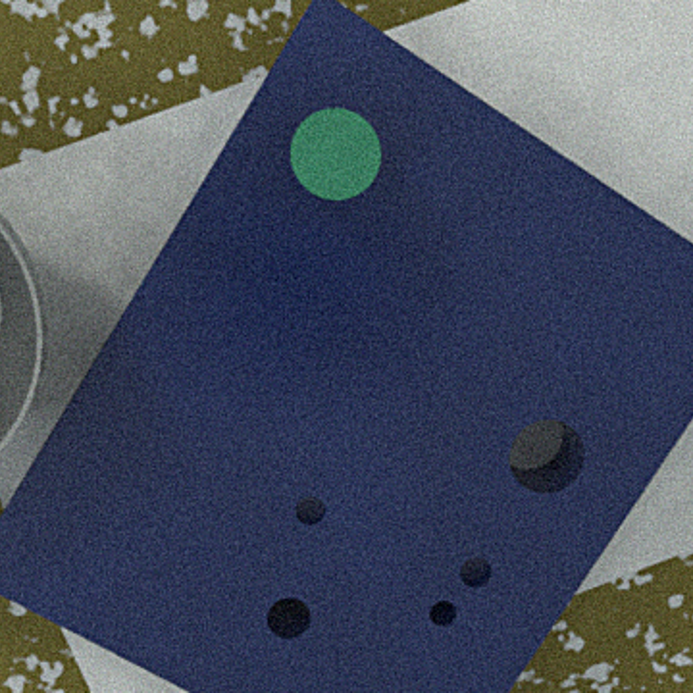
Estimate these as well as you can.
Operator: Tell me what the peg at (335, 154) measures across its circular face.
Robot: 2.5 cm
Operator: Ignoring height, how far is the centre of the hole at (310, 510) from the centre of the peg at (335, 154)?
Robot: 11.4 cm
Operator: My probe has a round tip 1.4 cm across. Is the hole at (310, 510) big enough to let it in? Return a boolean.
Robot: false
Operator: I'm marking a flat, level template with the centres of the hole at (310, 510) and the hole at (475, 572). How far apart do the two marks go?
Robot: 6.0 cm
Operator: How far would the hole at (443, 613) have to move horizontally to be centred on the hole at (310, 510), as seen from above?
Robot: 5.8 cm
